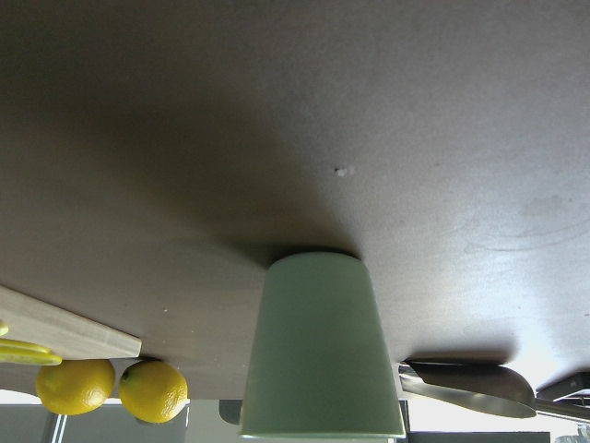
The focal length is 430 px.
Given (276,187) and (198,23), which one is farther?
(276,187)

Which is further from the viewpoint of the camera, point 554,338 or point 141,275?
point 554,338

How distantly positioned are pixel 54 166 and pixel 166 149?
0.151 feet

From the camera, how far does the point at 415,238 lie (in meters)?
0.202

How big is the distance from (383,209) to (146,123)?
98mm

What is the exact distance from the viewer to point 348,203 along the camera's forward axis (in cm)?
17.5

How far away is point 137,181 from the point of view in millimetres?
164

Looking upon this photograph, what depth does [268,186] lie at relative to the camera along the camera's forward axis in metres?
0.165

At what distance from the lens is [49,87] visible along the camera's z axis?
12.2 centimetres

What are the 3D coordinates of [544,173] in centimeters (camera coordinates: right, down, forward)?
(8.9, -1.7, 15.2)

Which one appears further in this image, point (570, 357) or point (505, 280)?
point (570, 357)

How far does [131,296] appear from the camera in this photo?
0.956 ft

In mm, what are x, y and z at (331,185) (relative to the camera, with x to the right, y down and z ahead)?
(14, -13, 163)

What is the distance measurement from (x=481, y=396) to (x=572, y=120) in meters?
0.450

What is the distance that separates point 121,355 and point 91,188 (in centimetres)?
26.8

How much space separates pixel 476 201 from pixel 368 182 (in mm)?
47

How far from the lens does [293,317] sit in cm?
19.3

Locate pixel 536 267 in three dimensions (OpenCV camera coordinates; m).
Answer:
(0.129, 0.025, 0.228)

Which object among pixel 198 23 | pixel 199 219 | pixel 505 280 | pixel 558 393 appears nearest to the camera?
pixel 198 23

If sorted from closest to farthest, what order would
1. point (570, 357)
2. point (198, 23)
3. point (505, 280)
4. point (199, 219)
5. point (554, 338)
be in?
point (198, 23), point (199, 219), point (505, 280), point (554, 338), point (570, 357)

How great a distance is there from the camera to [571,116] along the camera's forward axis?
127 millimetres

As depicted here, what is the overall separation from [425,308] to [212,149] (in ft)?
0.699

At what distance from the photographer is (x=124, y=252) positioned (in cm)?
22.4
